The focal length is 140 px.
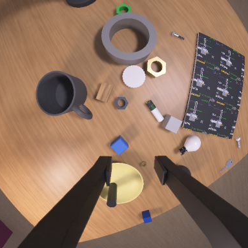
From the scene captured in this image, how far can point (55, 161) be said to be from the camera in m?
0.329

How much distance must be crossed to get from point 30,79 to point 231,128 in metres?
0.530

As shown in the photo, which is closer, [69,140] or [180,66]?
[180,66]

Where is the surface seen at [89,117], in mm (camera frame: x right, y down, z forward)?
(-61, -11, 252)

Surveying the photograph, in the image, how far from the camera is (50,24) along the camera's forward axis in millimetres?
265

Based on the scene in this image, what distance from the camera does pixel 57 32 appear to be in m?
0.271

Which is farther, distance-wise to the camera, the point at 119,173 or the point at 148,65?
the point at 119,173

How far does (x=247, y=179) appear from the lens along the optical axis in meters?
1.382

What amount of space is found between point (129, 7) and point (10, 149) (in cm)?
48.2

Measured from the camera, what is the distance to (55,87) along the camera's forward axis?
0.930ft

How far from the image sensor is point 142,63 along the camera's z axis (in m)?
0.291

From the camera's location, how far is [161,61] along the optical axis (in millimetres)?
271

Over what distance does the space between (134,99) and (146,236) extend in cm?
195.1

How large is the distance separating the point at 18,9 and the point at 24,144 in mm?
402

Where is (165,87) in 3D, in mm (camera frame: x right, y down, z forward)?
(90, -80, 301)

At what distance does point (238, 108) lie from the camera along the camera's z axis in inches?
11.85

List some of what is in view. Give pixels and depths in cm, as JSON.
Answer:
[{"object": "cap", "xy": [133, 76], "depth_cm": 28.4}, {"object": "cube", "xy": [119, 145], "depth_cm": 29.5}, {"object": "block", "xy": [104, 92], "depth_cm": 28.0}, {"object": "mug", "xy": [62, 94], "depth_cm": 29.6}, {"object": "nut", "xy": [120, 107], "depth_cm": 29.4}, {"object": "battery", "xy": [154, 110], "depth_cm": 29.6}]
